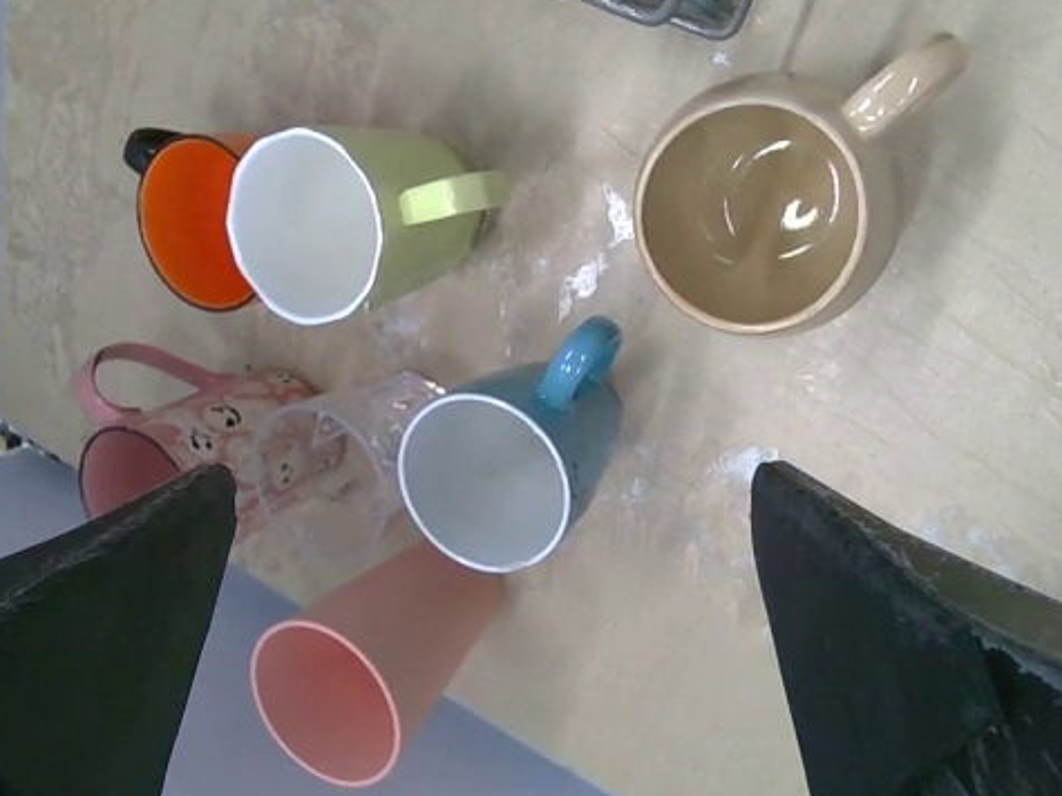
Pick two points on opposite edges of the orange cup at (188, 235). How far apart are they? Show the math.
Actual size ≈ 8.5 cm
Edges: (187, 302), (190, 135)
Apparent size = √((190 - 187)² + (302 - 135)²) = 167 px
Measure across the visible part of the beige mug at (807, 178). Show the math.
Actual size ≈ 8.7 cm
Edges: (786, 75), (836, 314)
Apparent size = √((836 - 786)² + (314 - 75)²) = 244 px
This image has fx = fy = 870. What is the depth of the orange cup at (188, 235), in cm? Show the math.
Distance = focal length × actual size / apparent size = 870 × 8.5 / 167 = 44.3 cm
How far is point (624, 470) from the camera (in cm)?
45.8
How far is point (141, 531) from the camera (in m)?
0.112
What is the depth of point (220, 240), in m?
0.470
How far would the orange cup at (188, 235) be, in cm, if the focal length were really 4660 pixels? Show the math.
Distance = focal length × actual size / apparent size = 4660 × 8.5 / 167 = 237.2 cm
